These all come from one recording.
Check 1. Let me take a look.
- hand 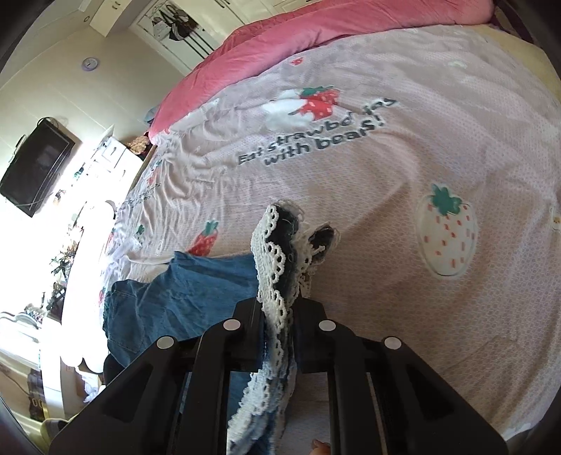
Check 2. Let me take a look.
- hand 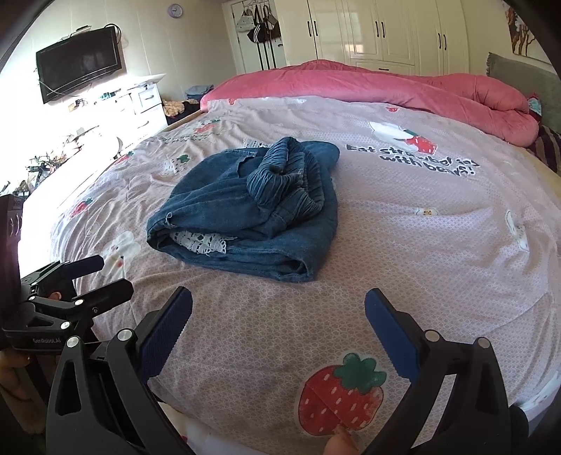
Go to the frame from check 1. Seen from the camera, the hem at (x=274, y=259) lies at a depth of 101 millimeters.
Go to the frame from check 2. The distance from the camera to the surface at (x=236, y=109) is 704 millimeters.
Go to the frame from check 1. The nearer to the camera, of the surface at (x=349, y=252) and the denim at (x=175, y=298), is the surface at (x=349, y=252).
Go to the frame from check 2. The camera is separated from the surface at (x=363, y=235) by 195 millimeters.
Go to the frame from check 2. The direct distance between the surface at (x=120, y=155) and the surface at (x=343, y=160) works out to 1519 millimeters.
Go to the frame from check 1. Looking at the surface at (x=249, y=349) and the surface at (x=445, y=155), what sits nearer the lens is the surface at (x=249, y=349).
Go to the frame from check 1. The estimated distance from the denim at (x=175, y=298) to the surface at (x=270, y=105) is 365 millimeters.
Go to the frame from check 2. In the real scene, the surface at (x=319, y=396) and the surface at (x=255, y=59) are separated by 3768 millimeters, point to point.
